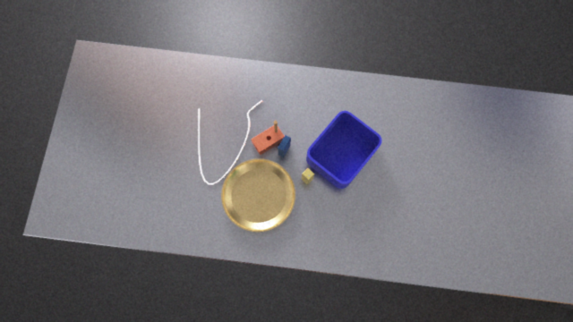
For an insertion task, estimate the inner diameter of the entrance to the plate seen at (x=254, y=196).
17.0 centimeters

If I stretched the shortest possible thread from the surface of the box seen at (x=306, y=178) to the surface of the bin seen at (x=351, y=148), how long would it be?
2.0 centimeters

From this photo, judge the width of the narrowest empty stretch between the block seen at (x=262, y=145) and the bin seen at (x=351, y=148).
6.7 centimeters

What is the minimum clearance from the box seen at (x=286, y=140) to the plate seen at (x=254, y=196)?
2.4 centimeters

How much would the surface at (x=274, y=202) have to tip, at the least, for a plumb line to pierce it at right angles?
0°

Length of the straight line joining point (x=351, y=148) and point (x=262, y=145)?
22.0 centimeters

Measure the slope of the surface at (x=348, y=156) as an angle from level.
0°

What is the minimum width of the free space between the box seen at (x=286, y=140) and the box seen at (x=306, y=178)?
6.9 centimeters

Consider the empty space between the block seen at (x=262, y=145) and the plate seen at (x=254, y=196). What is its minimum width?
1.4 centimeters

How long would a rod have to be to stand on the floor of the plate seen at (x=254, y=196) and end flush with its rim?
1.4 centimeters

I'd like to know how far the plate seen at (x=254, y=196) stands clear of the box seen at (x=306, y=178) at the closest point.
2.2 centimeters

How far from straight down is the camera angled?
15°

